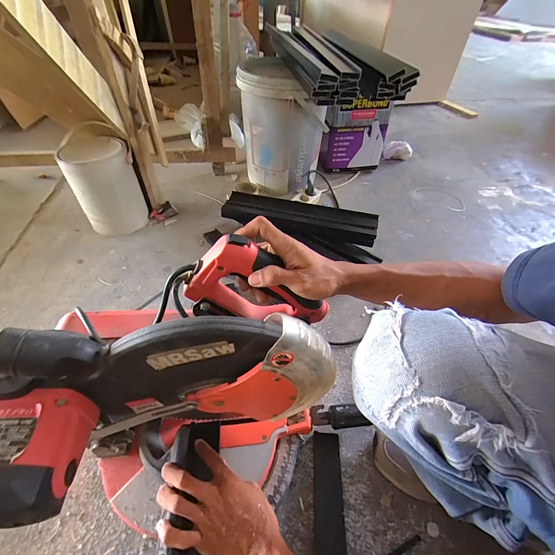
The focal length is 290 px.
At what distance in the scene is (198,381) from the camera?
13.18 inches

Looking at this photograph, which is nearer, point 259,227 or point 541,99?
point 259,227

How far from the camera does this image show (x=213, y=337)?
0.28 meters

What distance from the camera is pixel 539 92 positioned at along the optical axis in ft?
5.93

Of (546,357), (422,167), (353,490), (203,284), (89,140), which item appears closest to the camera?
(546,357)

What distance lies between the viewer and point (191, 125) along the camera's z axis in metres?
1.40

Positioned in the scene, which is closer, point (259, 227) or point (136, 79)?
point (259, 227)

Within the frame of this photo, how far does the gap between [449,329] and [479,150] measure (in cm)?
150.4

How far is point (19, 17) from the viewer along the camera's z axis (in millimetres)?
430

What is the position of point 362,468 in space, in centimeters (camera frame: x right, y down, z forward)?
(14.6, 32.6, 49.7)

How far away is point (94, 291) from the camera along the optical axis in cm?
74.7

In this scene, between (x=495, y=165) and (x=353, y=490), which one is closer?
(x=353, y=490)

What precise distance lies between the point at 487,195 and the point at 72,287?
1376 millimetres

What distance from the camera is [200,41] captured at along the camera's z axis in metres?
0.86

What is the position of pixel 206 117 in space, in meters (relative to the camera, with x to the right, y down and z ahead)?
(-0.245, -0.549, 0.998)

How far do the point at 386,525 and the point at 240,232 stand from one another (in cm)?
49.4

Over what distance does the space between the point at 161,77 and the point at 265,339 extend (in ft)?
7.56

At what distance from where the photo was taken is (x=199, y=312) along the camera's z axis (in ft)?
1.20

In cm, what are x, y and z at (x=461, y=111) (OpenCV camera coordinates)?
(101.6, -91.5, 160.2)

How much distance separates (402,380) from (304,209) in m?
0.71

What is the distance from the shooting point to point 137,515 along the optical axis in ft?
1.28

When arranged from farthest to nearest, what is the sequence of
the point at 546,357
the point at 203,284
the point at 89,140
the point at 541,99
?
the point at 541,99 → the point at 89,140 → the point at 203,284 → the point at 546,357

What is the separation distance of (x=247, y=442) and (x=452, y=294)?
36.9 centimetres
